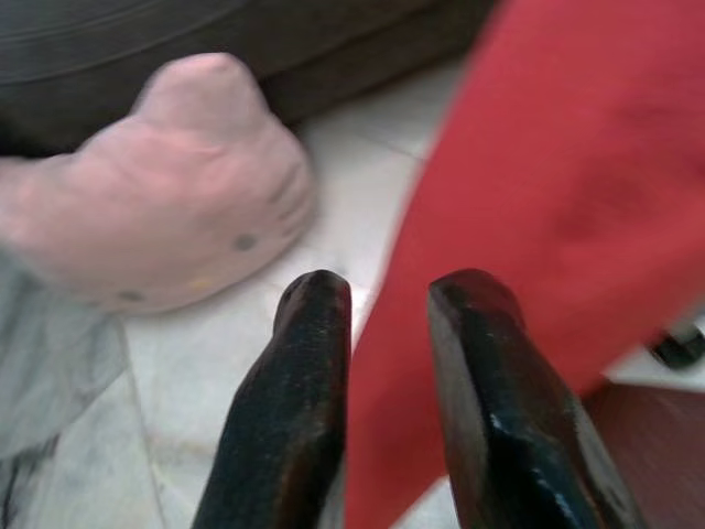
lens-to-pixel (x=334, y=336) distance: 0.068 metres
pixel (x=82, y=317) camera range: 0.792 metres
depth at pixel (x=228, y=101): 0.504 metres
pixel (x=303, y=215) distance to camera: 0.693 metres
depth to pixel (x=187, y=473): 0.678 metres
